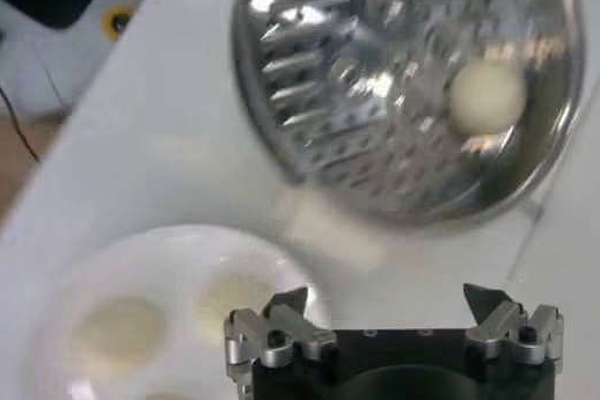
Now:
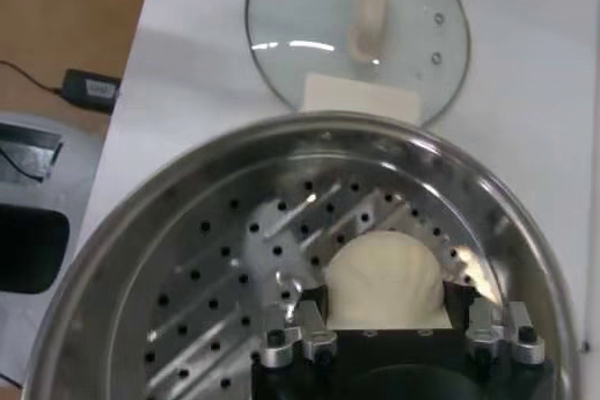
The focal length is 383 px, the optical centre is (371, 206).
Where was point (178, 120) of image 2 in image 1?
out of view
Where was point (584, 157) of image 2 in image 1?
out of view
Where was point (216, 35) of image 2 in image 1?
out of view
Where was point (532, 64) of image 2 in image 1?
out of view
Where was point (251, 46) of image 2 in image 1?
out of view
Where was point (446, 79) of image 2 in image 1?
out of view
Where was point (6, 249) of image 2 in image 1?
out of view
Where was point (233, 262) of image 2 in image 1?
out of view
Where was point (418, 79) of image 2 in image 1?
out of view
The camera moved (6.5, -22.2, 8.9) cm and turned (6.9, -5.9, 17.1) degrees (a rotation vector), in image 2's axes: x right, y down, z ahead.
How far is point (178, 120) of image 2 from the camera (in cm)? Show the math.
Same point in image 1: out of view, so can't triangulate
Estimated depth ≈ 42.1 cm
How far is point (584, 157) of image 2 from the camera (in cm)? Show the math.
Same point in image 1: out of view, so can't triangulate
Estimated depth ≈ 51.9 cm
